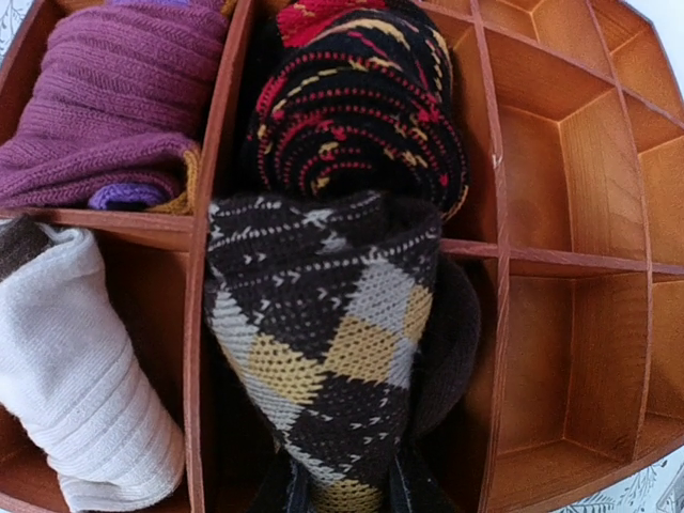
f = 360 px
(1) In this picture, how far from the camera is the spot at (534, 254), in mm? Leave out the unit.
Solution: 94
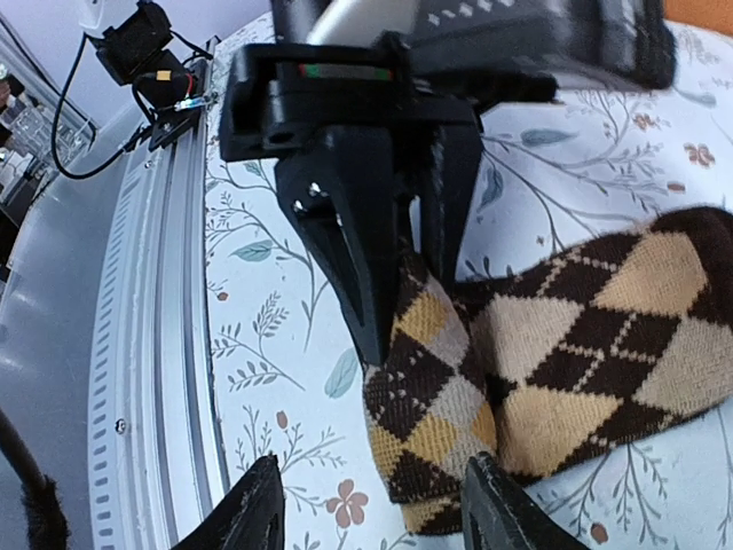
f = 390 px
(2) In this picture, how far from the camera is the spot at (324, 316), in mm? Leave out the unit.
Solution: 181
